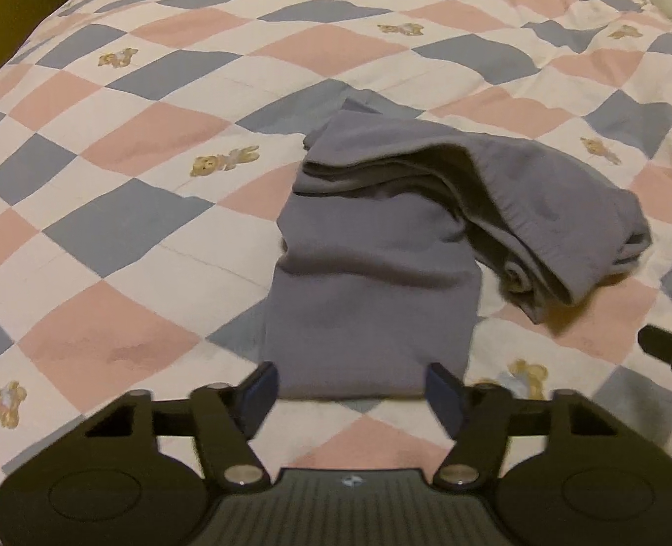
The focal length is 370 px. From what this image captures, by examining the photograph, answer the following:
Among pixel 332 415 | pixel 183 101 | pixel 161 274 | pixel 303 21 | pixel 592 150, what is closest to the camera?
pixel 332 415

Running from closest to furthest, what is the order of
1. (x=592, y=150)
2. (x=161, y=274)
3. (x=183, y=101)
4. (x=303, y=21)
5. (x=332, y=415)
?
(x=332, y=415), (x=161, y=274), (x=592, y=150), (x=183, y=101), (x=303, y=21)

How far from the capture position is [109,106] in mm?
431

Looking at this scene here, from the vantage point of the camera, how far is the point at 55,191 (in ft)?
1.233

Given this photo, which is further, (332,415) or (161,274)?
(161,274)

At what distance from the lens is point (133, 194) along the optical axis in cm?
36.4

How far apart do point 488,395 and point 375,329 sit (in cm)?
18.0

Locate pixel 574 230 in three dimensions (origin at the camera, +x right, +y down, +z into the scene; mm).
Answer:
(196, -36, 258)

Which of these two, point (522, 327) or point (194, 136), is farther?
point (194, 136)

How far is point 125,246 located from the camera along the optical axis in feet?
1.081

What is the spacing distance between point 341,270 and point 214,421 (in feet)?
0.677

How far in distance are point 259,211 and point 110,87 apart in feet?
1.267

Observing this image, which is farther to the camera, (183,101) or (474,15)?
(474,15)

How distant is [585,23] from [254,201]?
76.4 centimetres

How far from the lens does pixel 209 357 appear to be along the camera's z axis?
0.275m

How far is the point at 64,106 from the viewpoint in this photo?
43.1 centimetres

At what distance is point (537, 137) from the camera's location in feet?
1.223

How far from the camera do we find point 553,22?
53.1cm

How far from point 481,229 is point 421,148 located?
0.095 m

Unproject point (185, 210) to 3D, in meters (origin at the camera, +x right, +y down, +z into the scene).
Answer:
(-0.152, -0.063, 0.347)

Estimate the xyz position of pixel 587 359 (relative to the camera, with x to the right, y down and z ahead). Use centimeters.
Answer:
(22.2, 7.6, 26.5)

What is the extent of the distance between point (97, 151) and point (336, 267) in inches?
15.09

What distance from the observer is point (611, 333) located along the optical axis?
0.895ft
